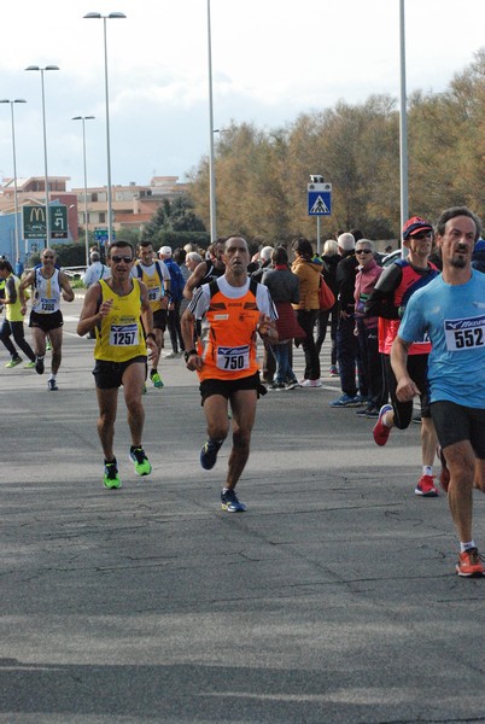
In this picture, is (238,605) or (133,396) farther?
(133,396)

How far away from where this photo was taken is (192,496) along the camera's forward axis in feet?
34.6

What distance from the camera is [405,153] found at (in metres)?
34.2

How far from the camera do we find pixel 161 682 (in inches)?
223

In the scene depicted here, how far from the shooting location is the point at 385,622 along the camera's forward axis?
659 cm

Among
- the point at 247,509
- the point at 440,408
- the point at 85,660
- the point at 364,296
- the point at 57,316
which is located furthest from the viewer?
the point at 57,316

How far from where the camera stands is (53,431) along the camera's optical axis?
15.2 metres

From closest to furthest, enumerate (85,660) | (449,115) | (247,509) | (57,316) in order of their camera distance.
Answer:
1. (85,660)
2. (247,509)
3. (57,316)
4. (449,115)

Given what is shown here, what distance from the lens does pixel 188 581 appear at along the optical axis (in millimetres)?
7574

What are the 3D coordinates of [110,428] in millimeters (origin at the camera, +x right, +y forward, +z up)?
(-964, 11078, -489)

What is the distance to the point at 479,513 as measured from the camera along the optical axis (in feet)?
31.2

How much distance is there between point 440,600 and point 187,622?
1.22m

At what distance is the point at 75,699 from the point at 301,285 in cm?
1411

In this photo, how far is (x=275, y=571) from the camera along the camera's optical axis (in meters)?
7.79

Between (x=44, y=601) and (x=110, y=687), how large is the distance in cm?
165

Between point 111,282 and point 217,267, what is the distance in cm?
677

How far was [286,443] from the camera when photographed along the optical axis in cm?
1370

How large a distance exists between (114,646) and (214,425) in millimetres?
3617

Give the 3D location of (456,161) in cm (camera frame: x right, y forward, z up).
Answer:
(911, 6456, 854)

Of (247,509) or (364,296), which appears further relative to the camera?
(364,296)

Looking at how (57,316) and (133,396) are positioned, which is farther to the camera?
(57,316)

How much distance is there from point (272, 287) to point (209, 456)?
875 cm

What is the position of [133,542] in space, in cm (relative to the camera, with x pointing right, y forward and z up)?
(-63, 874, -104)
